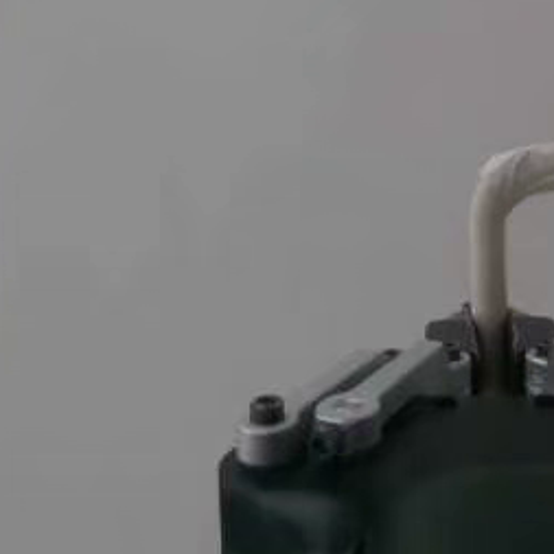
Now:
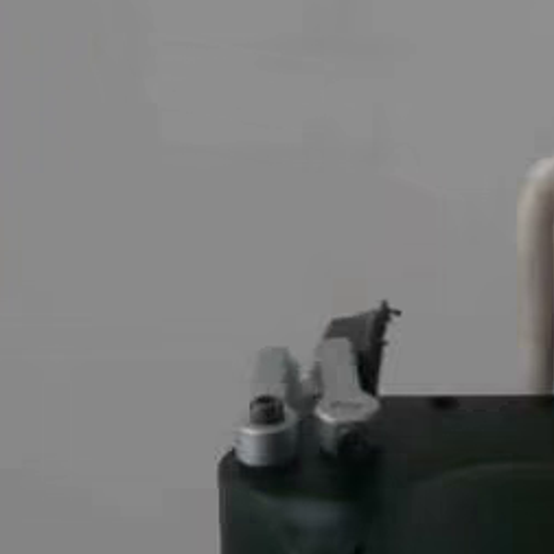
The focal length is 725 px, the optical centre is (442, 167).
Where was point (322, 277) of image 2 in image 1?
out of view
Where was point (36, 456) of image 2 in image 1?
[411, 82]
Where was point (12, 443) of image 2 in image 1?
[392, 70]
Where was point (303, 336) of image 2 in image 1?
out of view
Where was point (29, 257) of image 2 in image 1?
out of view
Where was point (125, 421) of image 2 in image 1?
[490, 58]
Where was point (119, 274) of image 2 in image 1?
out of view
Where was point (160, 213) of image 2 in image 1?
out of view
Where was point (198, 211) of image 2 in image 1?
out of view
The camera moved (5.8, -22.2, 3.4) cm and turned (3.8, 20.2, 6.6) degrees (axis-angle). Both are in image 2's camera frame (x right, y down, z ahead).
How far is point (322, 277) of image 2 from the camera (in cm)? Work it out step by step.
Same point in image 1: out of view, so can't triangulate
Estimated depth ≈ 54.6 cm
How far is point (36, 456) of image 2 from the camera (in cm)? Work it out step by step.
Same point in image 1: (411, 82)
Lens distortion: small
Corrected for the turn = (411, 82) rotated by (-3.8, -20.2, -6.6) degrees = (133, 146)
Shift in y = 146 - 456 = -310 px
Pixels from centre = 146 - 167 = -21 px
Depth = (focal length * move down - pixels from centre * move ahead) / shift = (725 * (-22.2) - (-21) * 3.4) / (-310) = (-16095 - (-71.4)) / (-310) = -16023.6 / (-310) = 51.7 cm
